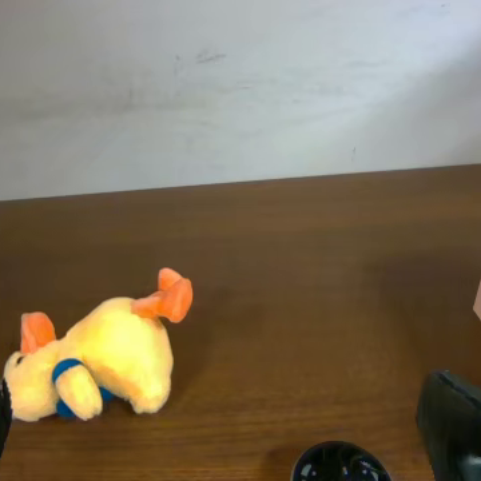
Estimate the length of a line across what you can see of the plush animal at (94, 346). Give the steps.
Physical size ≈ 11.7 cm
Edge pixels: (11, 355), (167, 339)
Apparent size = √((167 - 11)² + (355 - 339)²) = 157 px
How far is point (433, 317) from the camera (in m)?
0.347
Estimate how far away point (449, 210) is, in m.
0.494
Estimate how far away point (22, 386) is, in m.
0.294
